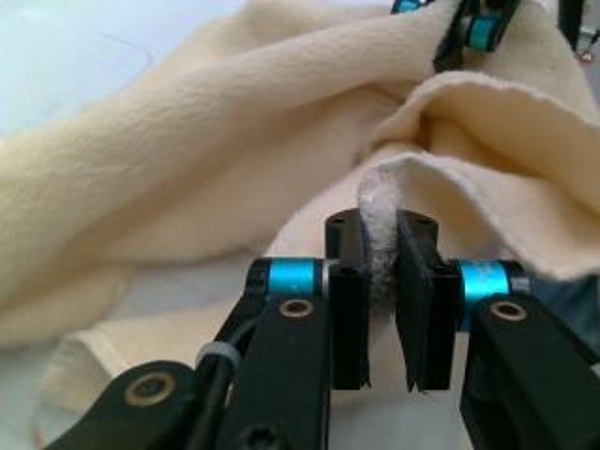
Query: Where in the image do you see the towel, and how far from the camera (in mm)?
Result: 381,199, 121 mm
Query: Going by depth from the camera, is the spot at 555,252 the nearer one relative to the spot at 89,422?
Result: no
